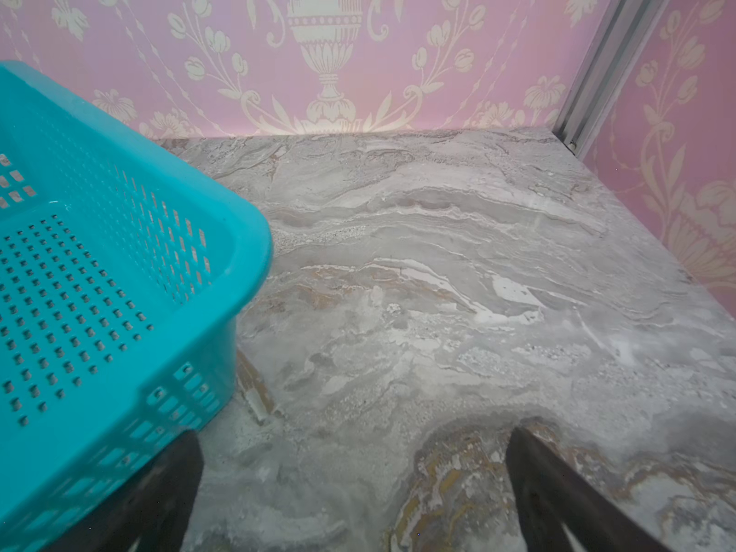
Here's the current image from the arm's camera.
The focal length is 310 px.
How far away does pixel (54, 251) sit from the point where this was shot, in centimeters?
About 24.1 centimeters from the camera.
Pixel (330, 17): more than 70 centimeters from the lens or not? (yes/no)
No.
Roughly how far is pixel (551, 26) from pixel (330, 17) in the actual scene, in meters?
Straight line: 0.249 meters.
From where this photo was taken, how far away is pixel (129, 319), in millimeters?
The camera is 203 millimeters from pixel (129, 319).
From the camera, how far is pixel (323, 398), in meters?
It's roughly 0.176 meters from the lens.
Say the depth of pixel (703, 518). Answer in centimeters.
Around 15.2 centimeters.
